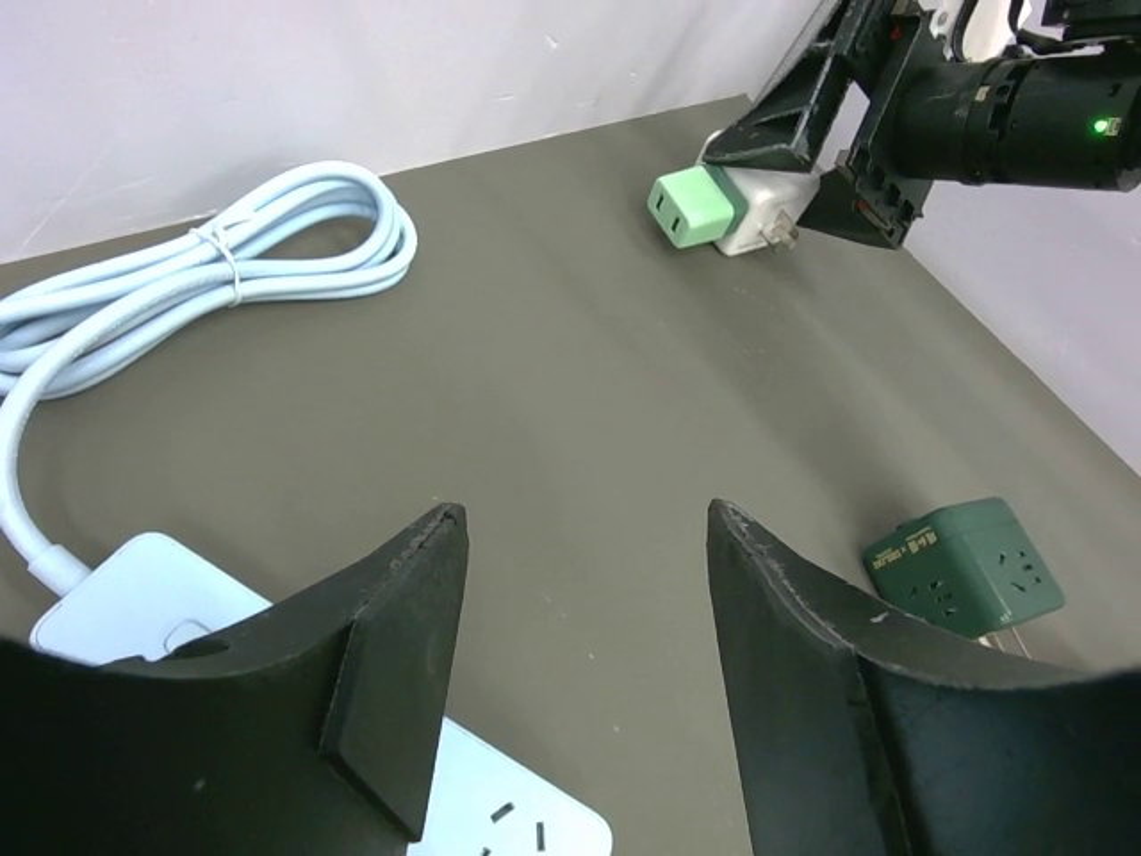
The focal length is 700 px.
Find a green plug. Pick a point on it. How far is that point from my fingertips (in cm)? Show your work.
Where the fingertips would meet: at (584, 519), depth ≈ 14.9 cm
Green plug: at (696, 204), depth ≈ 40.1 cm
Ahead = object depth - fingertip depth = 40.1 - 14.9 = 25.2 cm
Right of the fingertips ≈ 6.6 cm
Down from the fingertips ≈ -14.9 cm
Distance = sqrt(ahead^2 + right^2 + down^2) = sqrt(25.2^2 + 6.6^2 + (-14.9)^2) = 30.0 cm
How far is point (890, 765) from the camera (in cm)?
5.9
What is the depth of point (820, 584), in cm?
9.7
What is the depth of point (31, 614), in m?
0.206
